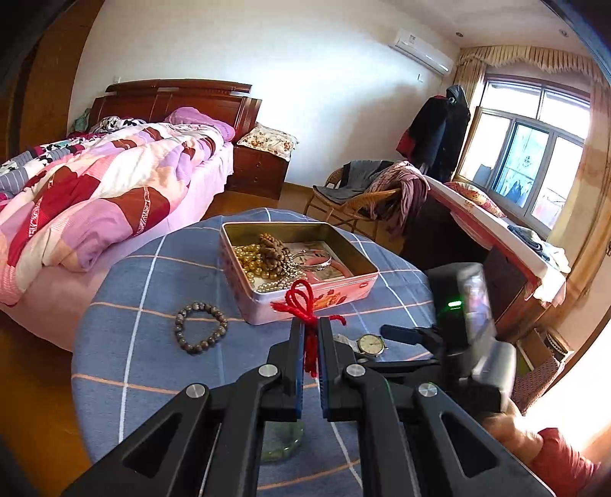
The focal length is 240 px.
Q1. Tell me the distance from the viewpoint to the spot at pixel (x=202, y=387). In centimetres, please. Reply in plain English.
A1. Somewhere near 6.4 centimetres.

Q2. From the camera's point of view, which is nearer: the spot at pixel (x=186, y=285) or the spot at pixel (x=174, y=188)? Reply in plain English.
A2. The spot at pixel (x=186, y=285) is closest.

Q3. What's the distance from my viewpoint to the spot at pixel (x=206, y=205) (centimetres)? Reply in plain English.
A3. Looks like 129.1 centimetres.

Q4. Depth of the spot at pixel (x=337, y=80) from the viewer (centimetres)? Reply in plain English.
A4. Its depth is about 188.3 centimetres.

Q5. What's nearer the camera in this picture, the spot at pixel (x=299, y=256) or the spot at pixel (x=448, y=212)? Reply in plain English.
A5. The spot at pixel (x=299, y=256) is closest.

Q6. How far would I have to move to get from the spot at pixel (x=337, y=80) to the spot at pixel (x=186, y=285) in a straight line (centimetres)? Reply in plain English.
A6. 255.8 centimetres or so.

